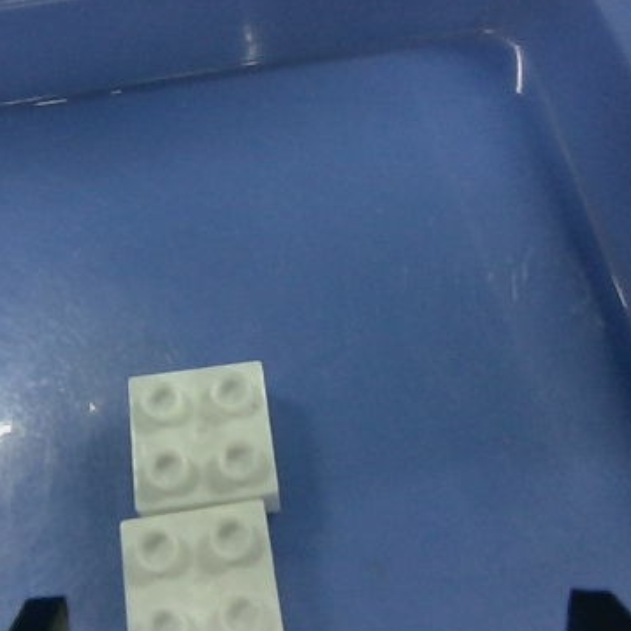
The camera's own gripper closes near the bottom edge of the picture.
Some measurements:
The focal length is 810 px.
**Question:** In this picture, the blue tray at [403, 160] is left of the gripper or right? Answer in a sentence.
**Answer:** With respect to the fingers, the blue tray is located on the right.

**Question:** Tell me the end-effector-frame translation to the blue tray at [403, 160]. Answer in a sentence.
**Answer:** The TCP reaches the blue tray at [403, 160] after a tool-frame translation of 1.3 in to the right, 3.8 in up and 3.5 in forward.

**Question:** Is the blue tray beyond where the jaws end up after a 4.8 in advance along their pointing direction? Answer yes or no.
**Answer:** no

